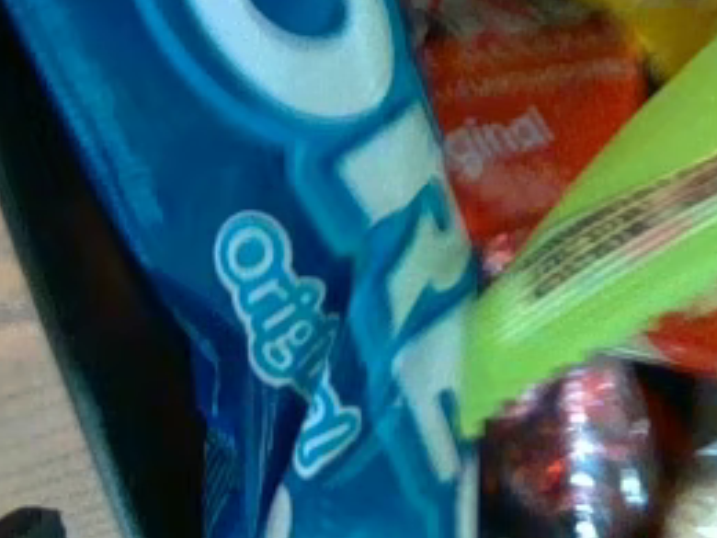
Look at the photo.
Operator: depth of the red-orange packet @ (483,103)
Report lengths in mm. Roughly is fine.
Robot: 148 millimeters
Operator: Figure out whether pixel (594,48) or pixel (230,97) is nearer the camera.
Robot: pixel (230,97)
Operator: Checking: how far is the Oreo packet @ (288,158) from pixel (426,509) in mm? Roughly is fine.
Robot: 41 millimeters
